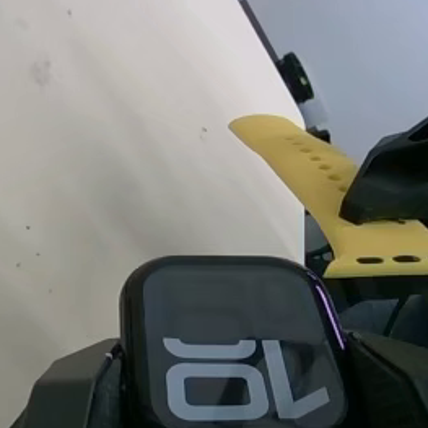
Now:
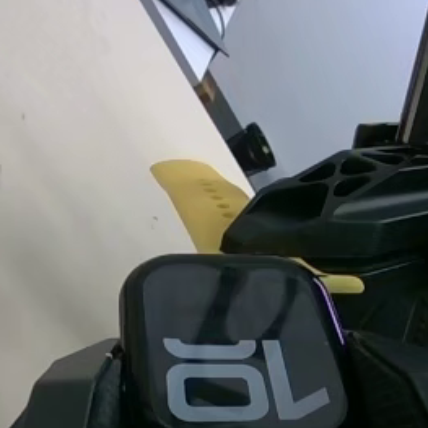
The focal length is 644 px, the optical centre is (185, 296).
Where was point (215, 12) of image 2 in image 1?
out of view
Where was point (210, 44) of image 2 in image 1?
out of view
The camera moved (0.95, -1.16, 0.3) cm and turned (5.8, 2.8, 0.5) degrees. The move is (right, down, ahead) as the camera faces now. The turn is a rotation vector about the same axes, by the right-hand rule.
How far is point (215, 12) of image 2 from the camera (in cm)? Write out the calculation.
In image 1: out of view, so can't triangulate
Depth by eye ≈ 124.9 cm
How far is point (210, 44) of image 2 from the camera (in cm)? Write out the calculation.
In image 1: out of view, so can't triangulate
Depth by eye ≈ 102.4 cm
